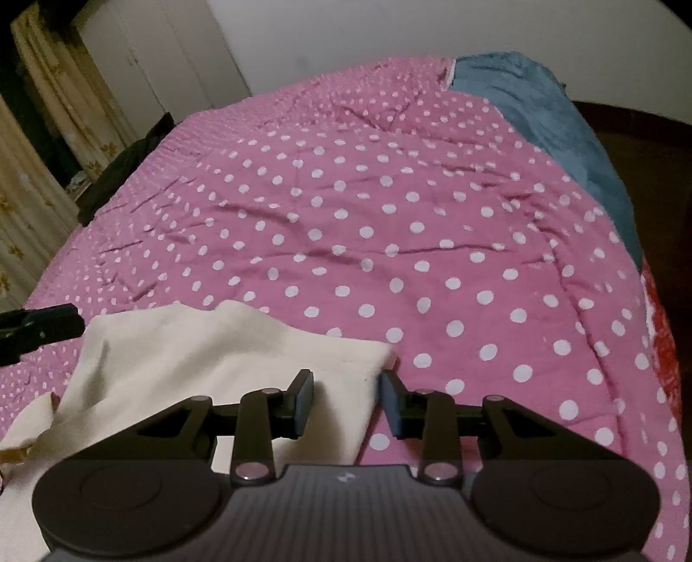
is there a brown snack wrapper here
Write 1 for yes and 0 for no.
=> 0
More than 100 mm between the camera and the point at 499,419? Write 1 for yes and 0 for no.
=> 0
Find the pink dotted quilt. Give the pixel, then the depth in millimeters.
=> 368,224, 226 mm
